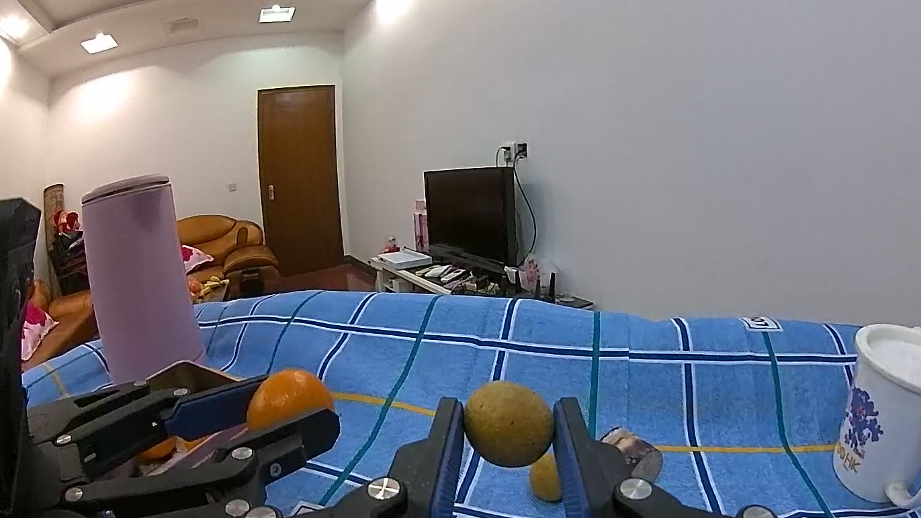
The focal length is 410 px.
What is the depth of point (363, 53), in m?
3.180
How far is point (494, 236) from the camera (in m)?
1.854
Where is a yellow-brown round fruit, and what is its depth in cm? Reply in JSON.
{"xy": [508, 424], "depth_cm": 10.8}
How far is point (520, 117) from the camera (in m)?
1.740
